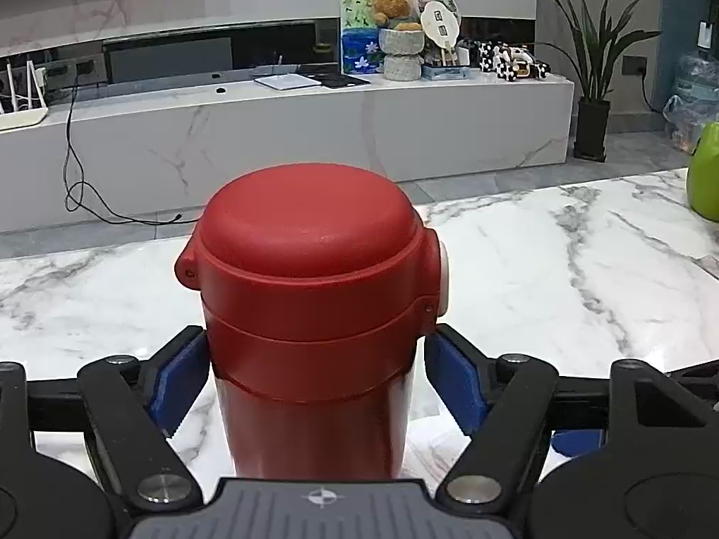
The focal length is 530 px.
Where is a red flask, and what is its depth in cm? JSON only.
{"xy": [316, 268], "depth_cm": 11.0}
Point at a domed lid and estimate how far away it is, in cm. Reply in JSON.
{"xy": [284, 220], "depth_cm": 11.6}
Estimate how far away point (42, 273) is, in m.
0.434
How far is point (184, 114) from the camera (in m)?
1.391
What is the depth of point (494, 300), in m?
0.388
